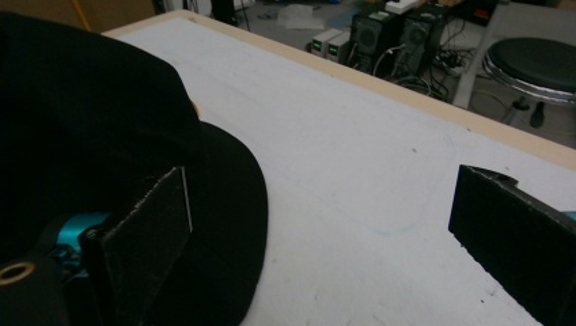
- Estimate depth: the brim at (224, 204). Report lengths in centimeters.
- 26.0cm.
